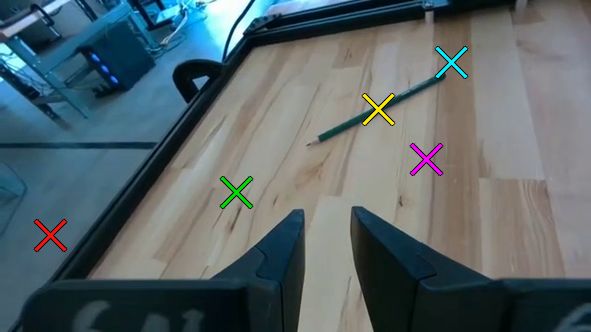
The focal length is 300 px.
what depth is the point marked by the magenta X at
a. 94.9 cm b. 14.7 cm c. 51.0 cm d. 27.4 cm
d. 27.4 cm
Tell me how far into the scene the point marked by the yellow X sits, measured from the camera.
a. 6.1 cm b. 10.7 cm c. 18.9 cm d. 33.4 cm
d. 33.4 cm
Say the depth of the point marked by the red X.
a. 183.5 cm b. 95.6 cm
a. 183.5 cm
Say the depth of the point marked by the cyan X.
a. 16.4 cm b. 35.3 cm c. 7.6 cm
b. 35.3 cm
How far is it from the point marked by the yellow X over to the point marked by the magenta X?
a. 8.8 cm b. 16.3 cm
a. 8.8 cm
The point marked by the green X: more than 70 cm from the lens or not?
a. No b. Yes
a. No
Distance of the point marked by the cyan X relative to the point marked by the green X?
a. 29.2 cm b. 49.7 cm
a. 29.2 cm
